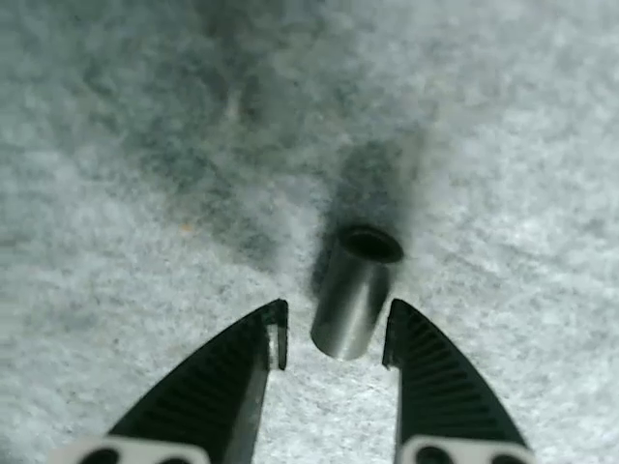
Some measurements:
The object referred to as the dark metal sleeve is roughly 0.04m long.
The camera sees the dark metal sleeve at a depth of 0.10m.
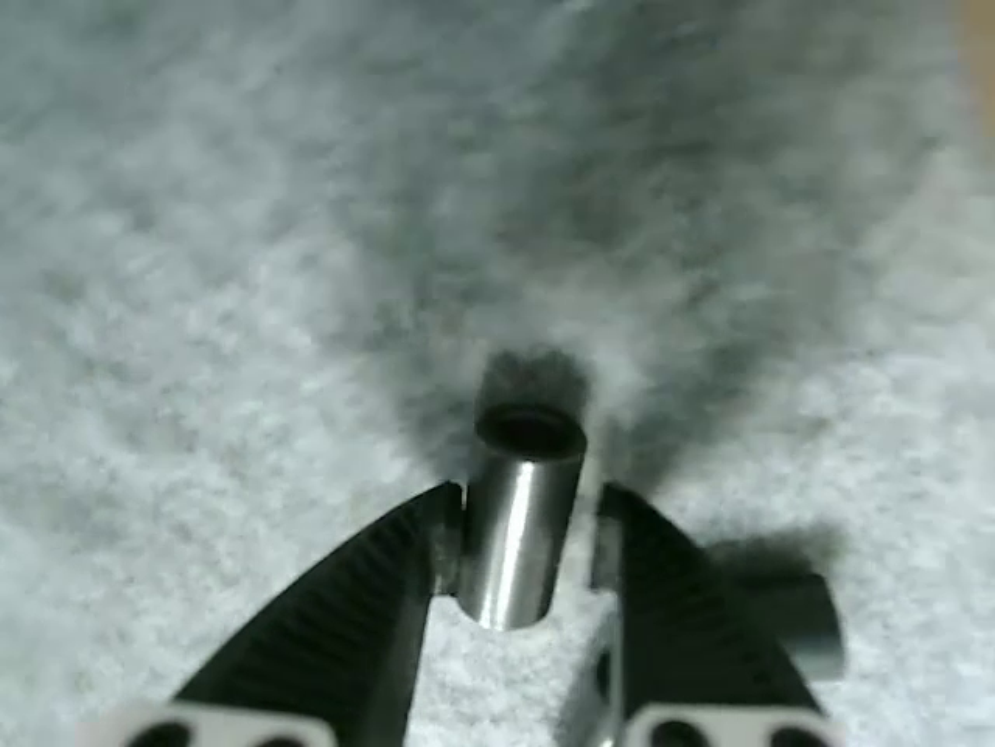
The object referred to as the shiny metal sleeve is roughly 0.04m long.
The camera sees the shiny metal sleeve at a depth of 0.10m.
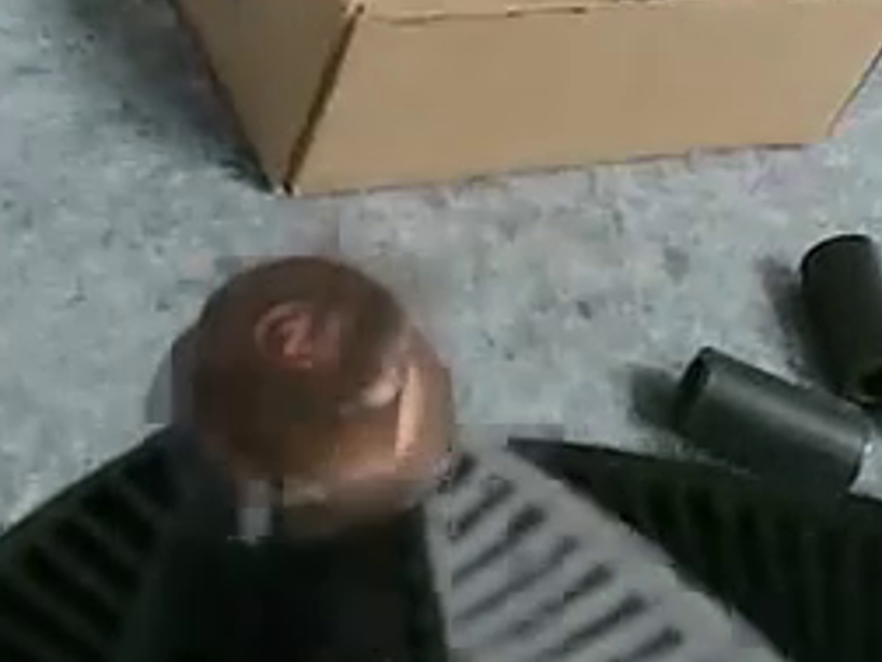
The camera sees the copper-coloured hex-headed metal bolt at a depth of 0.10m.
